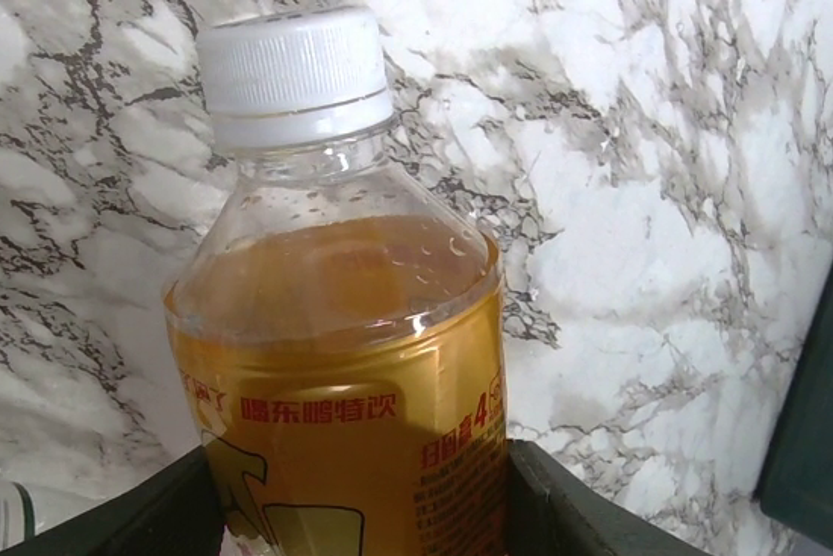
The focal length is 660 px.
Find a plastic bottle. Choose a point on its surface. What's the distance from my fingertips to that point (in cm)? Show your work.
Where the fingertips would meet: pixel (364, 453), depth ≈ 14.9 cm
Plastic bottle: pixel (335, 299), depth ≈ 10.3 cm
Forward = object depth - fingertip depth = 10.3 - 14.9 = -4.6 cm
Right of the fingertips ≈ -0.2 cm
Down from the fingertips ≈ -3.0 cm
Distance = √(forward² + right² + down²) = √((-4.6)² + (-0.2)² + (-3.0)²) = 5.5 cm
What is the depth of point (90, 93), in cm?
16.6
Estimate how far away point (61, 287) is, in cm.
17.7
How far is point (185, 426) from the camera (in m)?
0.213
